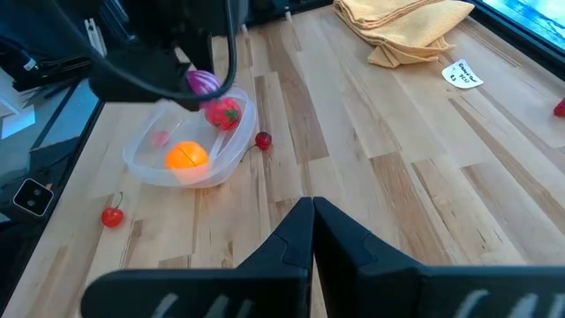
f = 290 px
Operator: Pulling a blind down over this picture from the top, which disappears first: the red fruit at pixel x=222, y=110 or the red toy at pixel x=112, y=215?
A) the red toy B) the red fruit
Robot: B
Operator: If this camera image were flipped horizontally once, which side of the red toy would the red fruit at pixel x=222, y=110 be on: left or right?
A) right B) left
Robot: B
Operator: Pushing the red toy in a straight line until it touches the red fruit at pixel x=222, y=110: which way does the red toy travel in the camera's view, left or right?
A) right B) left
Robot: A
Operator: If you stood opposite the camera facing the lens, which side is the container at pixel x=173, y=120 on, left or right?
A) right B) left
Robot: A
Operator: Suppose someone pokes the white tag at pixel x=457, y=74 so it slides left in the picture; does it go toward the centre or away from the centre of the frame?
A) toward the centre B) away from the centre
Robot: A
